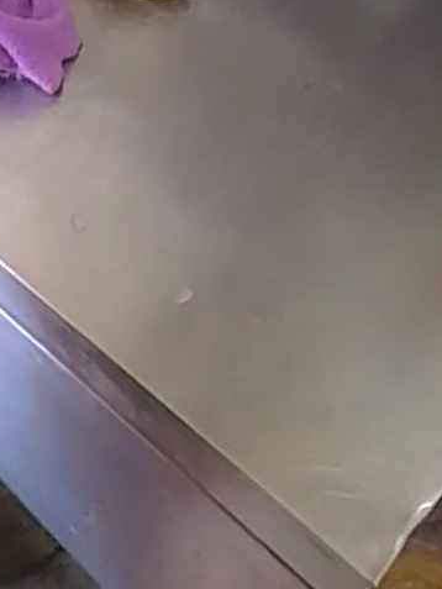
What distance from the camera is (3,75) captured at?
417 millimetres

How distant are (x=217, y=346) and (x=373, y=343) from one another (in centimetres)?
19.3

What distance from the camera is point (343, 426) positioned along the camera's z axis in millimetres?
996

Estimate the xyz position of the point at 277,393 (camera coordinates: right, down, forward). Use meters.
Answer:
(0.070, 0.127, 0.985)

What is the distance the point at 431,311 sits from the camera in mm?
934

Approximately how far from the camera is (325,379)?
979 millimetres

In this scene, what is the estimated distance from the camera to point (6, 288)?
378 mm

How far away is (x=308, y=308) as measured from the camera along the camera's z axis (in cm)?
94.0

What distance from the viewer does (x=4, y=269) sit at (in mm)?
360

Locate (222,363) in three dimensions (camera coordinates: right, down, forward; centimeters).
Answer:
(0.1, 8.8, 96.6)

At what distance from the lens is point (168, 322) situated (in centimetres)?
94.1

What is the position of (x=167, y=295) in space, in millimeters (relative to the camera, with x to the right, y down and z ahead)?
(-67, 1, 920)

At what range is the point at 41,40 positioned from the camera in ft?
1.343
